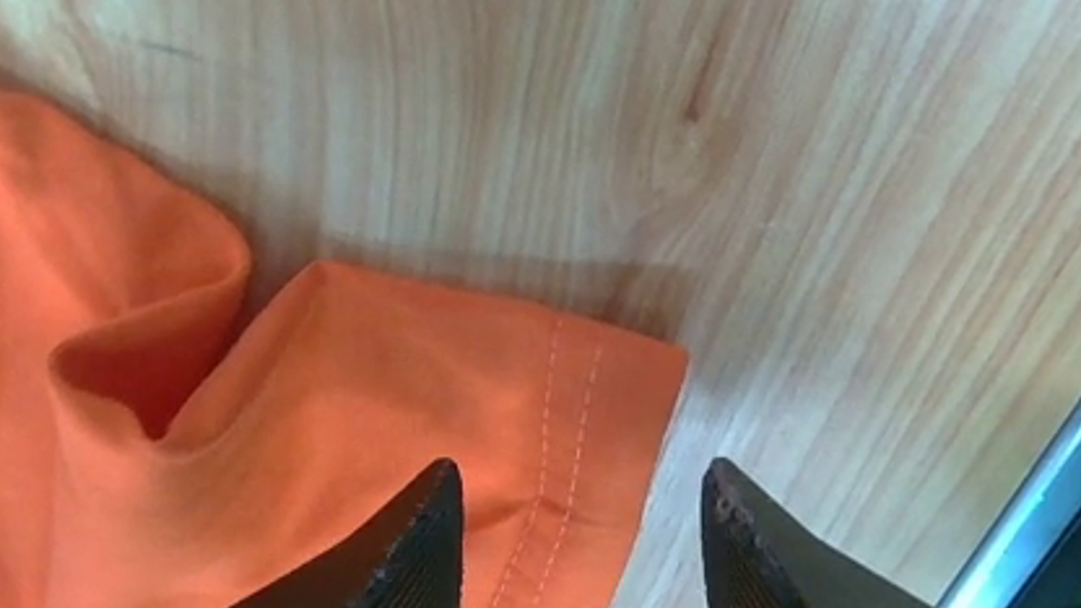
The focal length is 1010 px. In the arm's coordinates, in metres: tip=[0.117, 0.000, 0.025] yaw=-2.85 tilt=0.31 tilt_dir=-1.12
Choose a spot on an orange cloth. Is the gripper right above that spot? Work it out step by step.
Orange cloth: at (45, 458)
Where the gripper would land: (588, 448)
Error right in the image ≈ -0.086 m
Error up in the image ≈ -0.002 m
Image right, in the arm's axes = (cos(yaw), sin(yaw)) = (cos(-2.85), sin(-2.85)) = (-0.958, -0.287)
Image up, in the arm's axes = (-sin(yaw), cos(yaw)) = (0.287, -0.958)
Move = error right × image right + error up × image up = -0.086 × (-0.958, -0.287) + (-0.002) × (0.287, -0.958) = (0.082, 0.027) m
Target = tip + move = (0.117, 0.000) + (0.082, 0.027) = (0.199, 0.027) m
Distance to move = √(0.082² + 0.027²) = 0.086 m
Lined up (within 0.02 m)? 0.086 ≥ 0.02, so no
